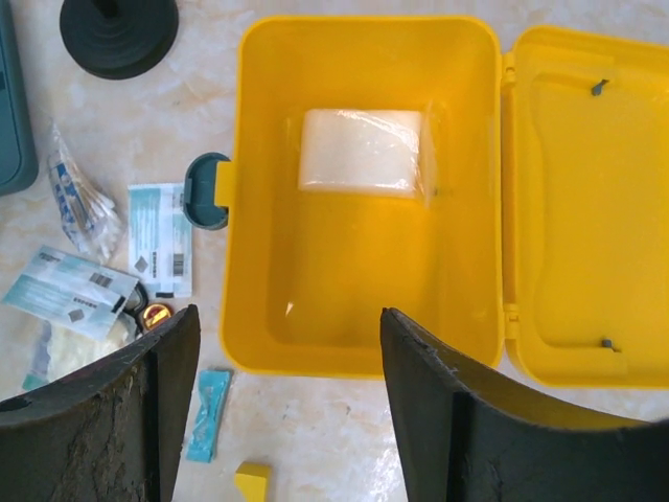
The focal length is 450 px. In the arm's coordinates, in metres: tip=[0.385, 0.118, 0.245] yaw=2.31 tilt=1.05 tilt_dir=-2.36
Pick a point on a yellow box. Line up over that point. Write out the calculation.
Yellow box: at (563, 256)
Where the gripper would land: (312, 328)
Gap right in the picture ≈ 0.162 m
Gap up in the picture ≈ 0.043 m
Picture right, in the arm's axes = (cos(yaw), sin(yaw)) = (cos(2.31), sin(2.31)) = (-0.674, 0.739)
Picture up, in the arm's axes = (-sin(yaw), cos(yaw)) = (-0.739, -0.674)
Move = gap right · picture right + gap up · picture up = 0.162 · (-0.674, 0.739) + 0.043 · (-0.739, -0.674) = (-0.141, 0.091) m
New position = tip + move = (0.385, 0.118) + (-0.141, 0.091) = (0.244, 0.209) m
Length of the move = √((-0.141)² + 0.091²) = 0.168 m
Lined up before the move (within 0.02 m)? 0.168 ≥ 0.02, so no
